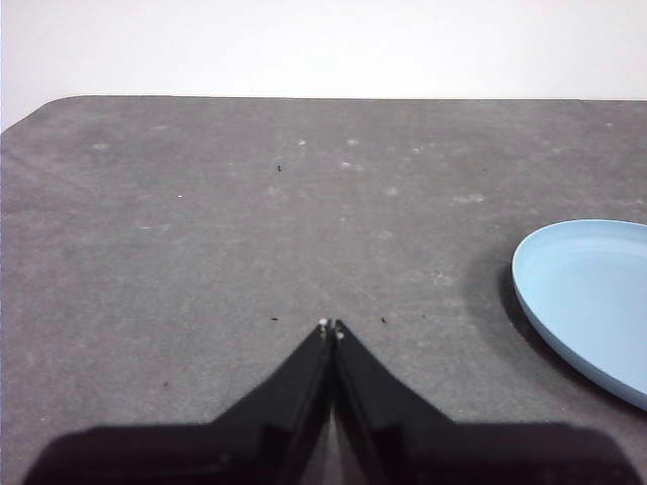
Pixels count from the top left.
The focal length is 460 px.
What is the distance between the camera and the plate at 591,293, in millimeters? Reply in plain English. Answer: The image puts the plate at 591,293 at a depth of 337 mm.
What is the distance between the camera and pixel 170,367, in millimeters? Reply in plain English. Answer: The image puts pixel 170,367 at a depth of 270 mm.
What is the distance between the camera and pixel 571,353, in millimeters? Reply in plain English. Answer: The image puts pixel 571,353 at a depth of 258 mm.
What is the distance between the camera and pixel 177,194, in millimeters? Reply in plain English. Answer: The image puts pixel 177,194 at a depth of 449 mm.
